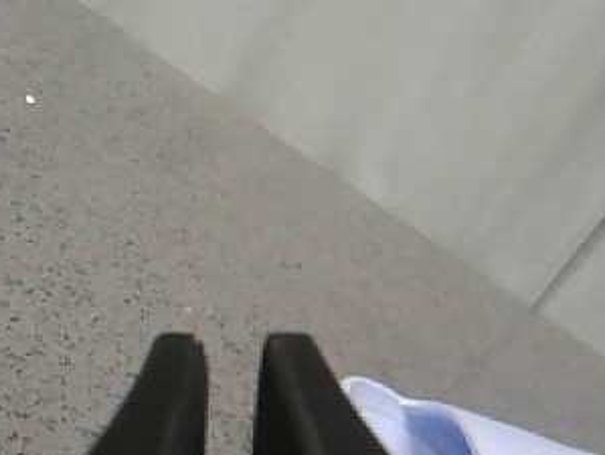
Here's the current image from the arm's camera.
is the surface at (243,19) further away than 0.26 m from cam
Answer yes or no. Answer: yes
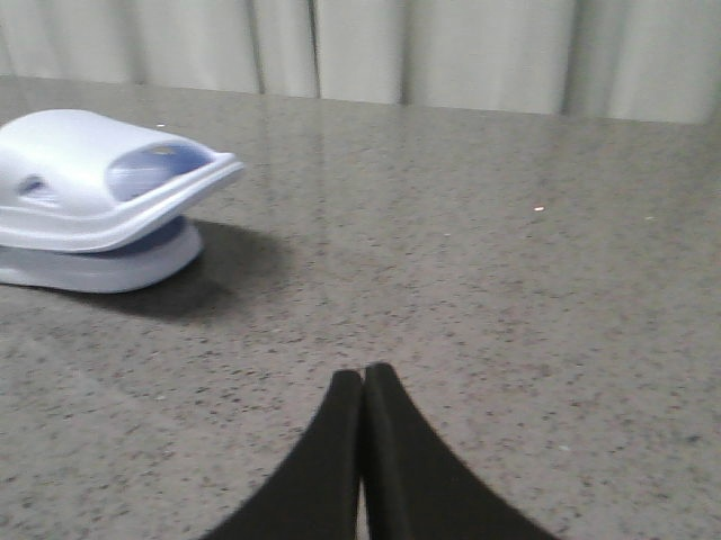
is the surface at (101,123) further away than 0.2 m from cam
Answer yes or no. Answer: yes
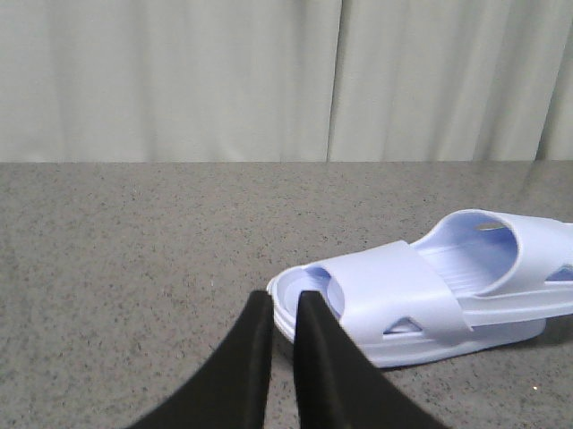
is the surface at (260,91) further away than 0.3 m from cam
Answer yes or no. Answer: yes
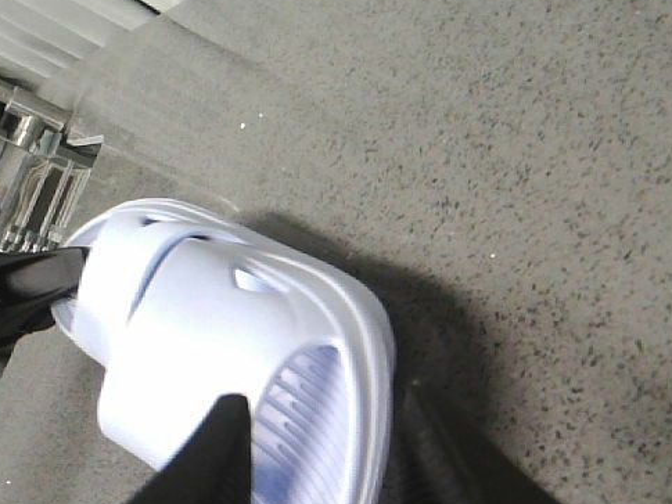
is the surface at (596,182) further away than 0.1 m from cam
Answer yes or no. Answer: yes
